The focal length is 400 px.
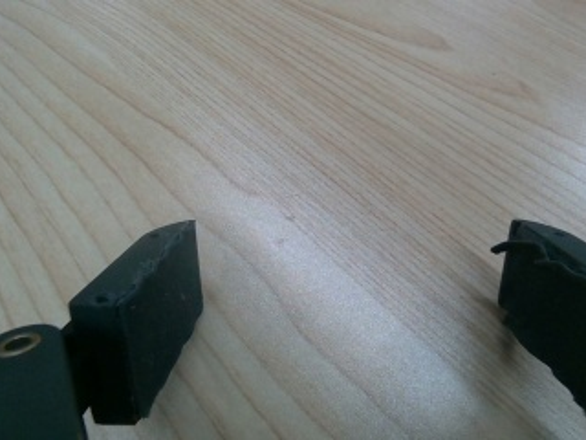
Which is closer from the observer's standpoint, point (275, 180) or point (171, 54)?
point (275, 180)

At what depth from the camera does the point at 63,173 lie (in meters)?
0.13

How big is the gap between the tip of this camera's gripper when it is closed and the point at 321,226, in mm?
9

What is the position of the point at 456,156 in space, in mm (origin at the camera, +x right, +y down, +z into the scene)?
(52, -20, 122)

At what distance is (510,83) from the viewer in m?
0.14

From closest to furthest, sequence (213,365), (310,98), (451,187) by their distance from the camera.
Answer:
(213,365), (451,187), (310,98)

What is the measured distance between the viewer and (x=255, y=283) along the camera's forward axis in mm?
106

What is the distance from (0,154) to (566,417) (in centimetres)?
17.5

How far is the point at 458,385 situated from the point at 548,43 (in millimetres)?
134

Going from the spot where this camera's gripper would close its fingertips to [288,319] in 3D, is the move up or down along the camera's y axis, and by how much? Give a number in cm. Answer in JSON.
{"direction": "down", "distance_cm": 1.9}

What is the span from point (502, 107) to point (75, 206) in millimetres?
140

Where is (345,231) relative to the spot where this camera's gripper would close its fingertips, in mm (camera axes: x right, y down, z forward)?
(-1, -3, 0)

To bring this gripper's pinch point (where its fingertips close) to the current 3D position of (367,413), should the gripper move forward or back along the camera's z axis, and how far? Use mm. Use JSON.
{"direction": "back", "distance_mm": 22}

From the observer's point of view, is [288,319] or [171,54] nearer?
[288,319]

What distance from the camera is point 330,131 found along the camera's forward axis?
13.0 cm

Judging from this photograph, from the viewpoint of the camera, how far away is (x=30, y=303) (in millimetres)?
107

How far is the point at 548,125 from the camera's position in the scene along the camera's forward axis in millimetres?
126

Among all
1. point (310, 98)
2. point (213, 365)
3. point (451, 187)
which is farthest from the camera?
point (310, 98)

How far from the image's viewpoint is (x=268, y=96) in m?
0.14

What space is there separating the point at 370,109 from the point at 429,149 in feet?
0.08

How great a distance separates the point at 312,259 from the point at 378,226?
0.070 ft

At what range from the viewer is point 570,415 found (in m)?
0.09

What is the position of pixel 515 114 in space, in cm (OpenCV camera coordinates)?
(7.5, -3.6, 12.9)

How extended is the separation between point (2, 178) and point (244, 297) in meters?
0.09

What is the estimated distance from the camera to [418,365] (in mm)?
93

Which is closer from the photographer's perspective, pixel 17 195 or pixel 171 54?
pixel 17 195

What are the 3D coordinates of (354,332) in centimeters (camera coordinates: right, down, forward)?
(1.5, 2.8, 9.8)
